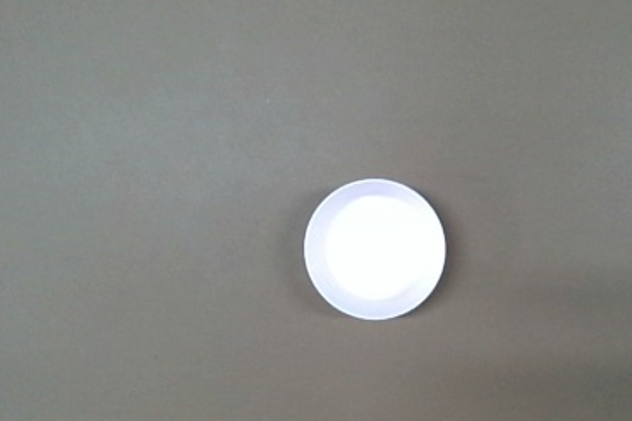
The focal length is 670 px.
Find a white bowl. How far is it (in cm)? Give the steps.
Location: (375, 248)
Endpoints: (304, 250), (447, 250)
Size in pixels = 447 - 304 = 143 px
True size ~ 12.5 cm
Depth = focal length * true size / size in pixels = 670 * 12.5 / 143 = 58.6 cm
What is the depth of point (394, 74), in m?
0.590
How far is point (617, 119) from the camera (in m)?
0.589
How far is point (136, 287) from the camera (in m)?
0.613
